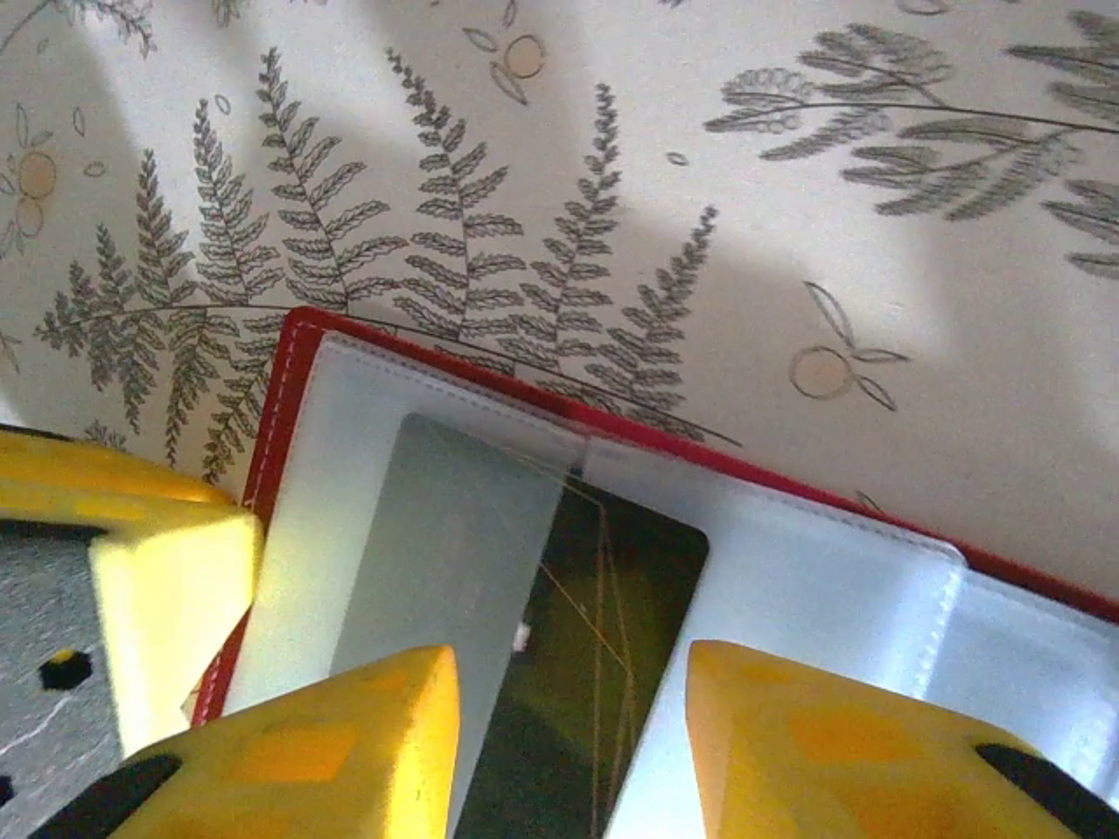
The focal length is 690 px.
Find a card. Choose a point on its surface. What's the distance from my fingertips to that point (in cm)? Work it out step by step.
Where the fingertips would meet: at (573, 678), depth ≈ 9.3 cm
Card: at (612, 577), depth ≈ 10.5 cm
Ahead = object depth − fingertip depth = 10.5 − 9.3 = 1.2 cm
Right of the fingertips ≈ 0.6 cm
Down from the fingertips ≈ -1.1 cm
Total distance = √(ahead² + right² + down²) = √(1.2² + 0.6² + (-1.1)²) = 1.7 cm
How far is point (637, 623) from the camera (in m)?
0.104
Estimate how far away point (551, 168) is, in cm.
11.7
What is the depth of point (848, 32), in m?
0.100
